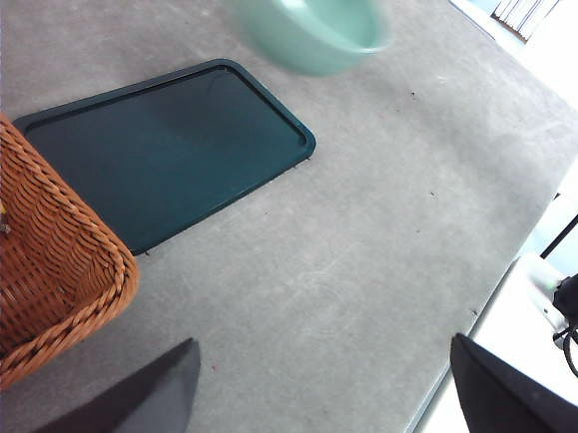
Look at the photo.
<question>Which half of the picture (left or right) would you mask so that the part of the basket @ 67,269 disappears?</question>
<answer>left</answer>
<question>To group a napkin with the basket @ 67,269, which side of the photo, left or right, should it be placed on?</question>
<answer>left</answer>
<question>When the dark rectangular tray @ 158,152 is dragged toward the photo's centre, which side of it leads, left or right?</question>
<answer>right</answer>
